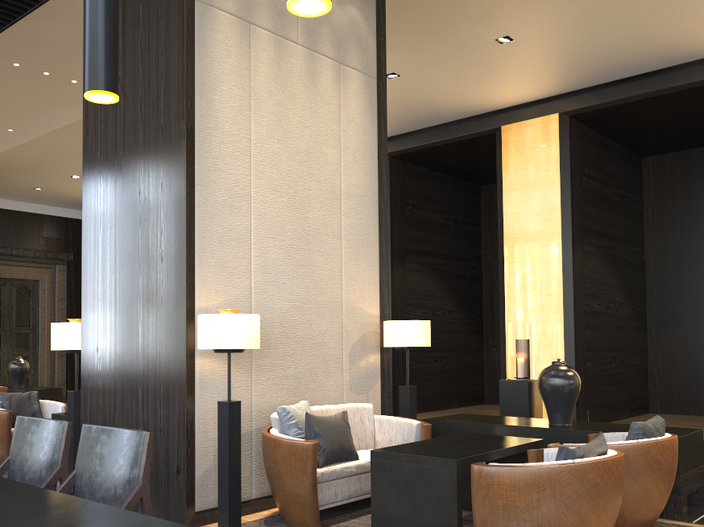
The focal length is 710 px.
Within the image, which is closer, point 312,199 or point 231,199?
point 231,199

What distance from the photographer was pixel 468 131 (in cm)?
1056

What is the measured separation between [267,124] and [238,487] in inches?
99.0

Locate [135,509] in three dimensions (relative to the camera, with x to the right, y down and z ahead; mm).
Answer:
(-761, 866, 2434)

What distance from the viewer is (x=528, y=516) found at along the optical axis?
125 inches

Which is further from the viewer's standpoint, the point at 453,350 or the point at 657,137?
the point at 453,350

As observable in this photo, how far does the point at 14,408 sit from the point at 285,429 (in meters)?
3.73

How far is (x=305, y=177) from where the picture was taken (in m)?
5.40

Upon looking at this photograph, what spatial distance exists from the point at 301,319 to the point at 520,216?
549cm

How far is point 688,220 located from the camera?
37.1 feet

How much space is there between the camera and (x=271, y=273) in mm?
5029

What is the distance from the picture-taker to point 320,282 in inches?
214

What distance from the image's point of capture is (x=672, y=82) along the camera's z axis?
8789 mm

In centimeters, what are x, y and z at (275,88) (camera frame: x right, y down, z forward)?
(-56, -126, 522)

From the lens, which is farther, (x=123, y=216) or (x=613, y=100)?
(x=613, y=100)

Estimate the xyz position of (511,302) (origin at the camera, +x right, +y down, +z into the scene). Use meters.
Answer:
(2.20, 0.55, 9.87)

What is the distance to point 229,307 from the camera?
471 cm

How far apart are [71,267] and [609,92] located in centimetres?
1243

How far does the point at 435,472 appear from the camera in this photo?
3.77 meters

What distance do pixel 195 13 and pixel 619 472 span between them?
3.73 metres

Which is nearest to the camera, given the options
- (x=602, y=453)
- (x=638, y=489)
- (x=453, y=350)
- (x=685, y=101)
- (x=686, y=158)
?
(x=602, y=453)

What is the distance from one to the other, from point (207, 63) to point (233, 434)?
2407 millimetres

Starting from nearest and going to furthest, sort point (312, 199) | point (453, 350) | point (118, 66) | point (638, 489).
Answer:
point (118, 66) < point (638, 489) < point (312, 199) < point (453, 350)
